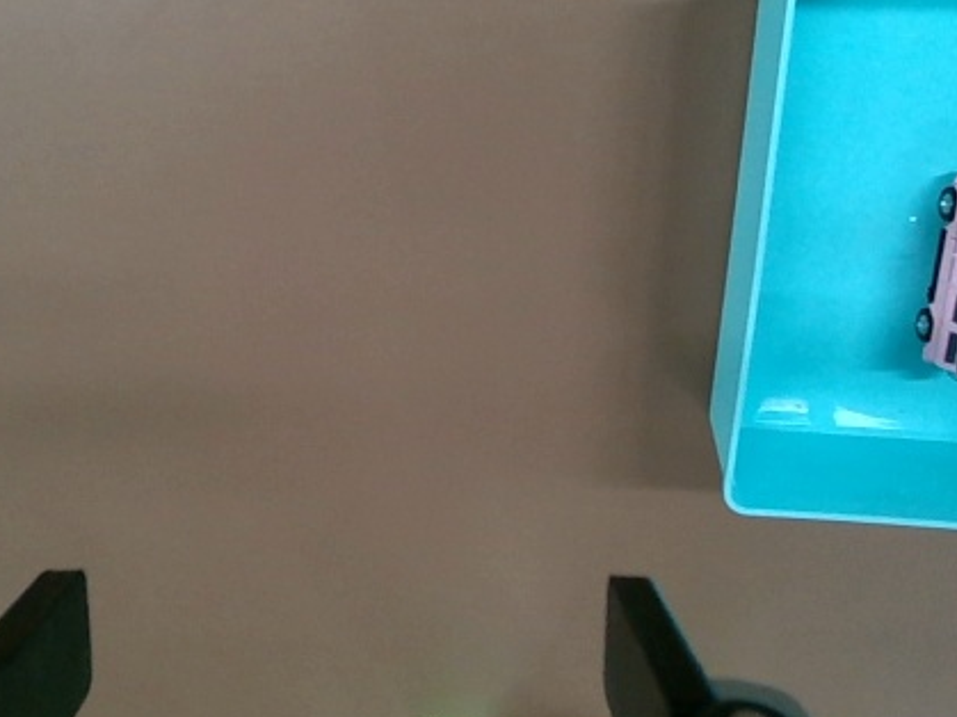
What lateral offset separates the bin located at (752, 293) from the gripper's fingertips (centimetres)? Round it.
Answer: 20 right
From the tips of the fingers, how far forward along the approach axis is the bin (centimetres)? Round it. Number only.
Answer: 32
